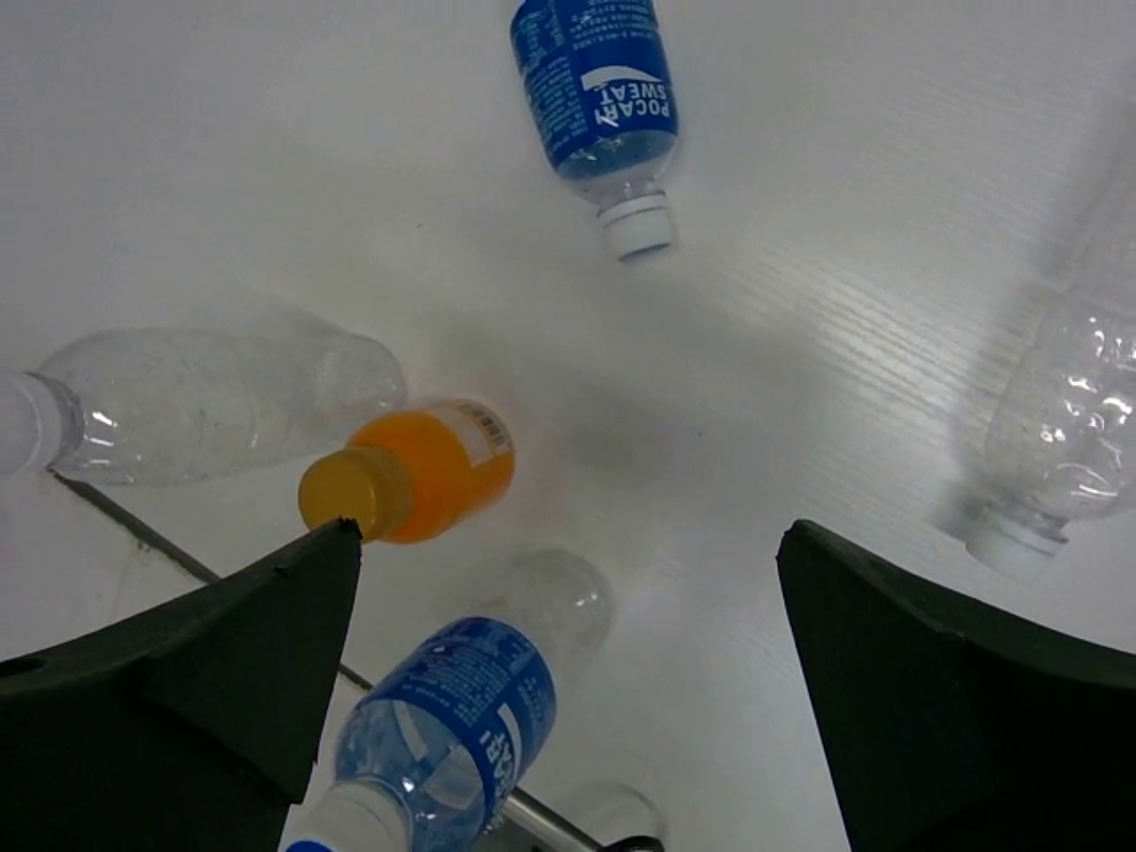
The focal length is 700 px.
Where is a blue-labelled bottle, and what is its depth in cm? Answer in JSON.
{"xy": [590, 54], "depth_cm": 28.3}
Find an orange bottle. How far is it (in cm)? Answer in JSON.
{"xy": [416, 471], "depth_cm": 30.1}
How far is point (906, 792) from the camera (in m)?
0.094
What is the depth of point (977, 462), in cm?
31.8
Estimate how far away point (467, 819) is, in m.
0.225
